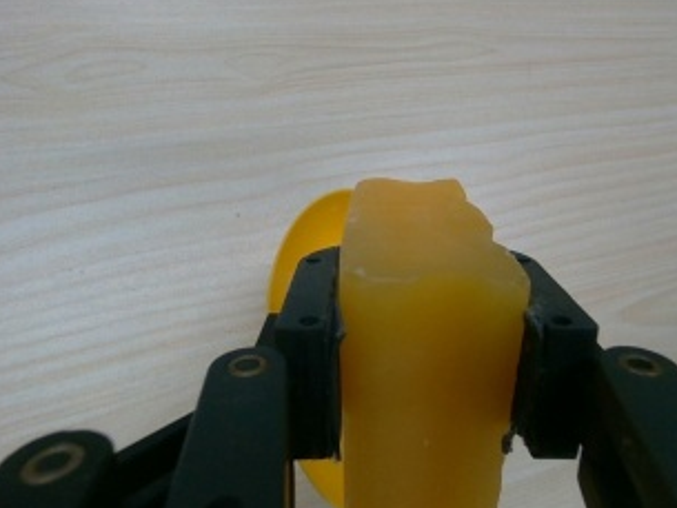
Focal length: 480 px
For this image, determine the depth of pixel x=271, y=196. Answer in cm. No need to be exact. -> 23 centimetres.
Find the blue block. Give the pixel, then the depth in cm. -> I can't answer that: there isn't a blue block in the photo.
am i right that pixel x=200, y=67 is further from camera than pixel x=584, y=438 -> Yes.
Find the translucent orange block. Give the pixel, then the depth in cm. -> x=427, y=362, 8 centimetres
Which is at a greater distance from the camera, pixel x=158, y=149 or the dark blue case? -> I don't see the dark blue case anywhere in the frame.
